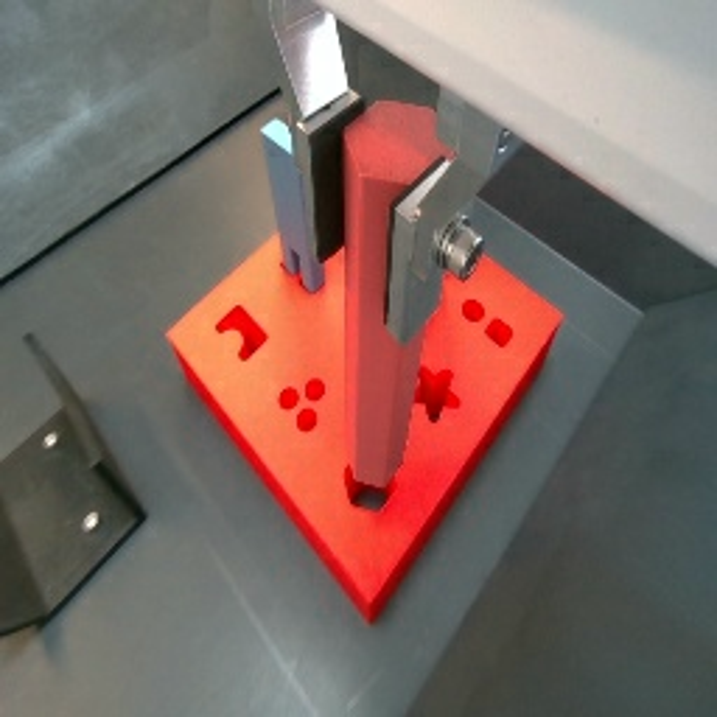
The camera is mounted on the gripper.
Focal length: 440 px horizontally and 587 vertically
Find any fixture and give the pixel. column 57, row 491
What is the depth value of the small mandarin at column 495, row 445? I don't see any small mandarin in this image.
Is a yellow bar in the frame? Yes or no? no
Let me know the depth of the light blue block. 0.330 meters
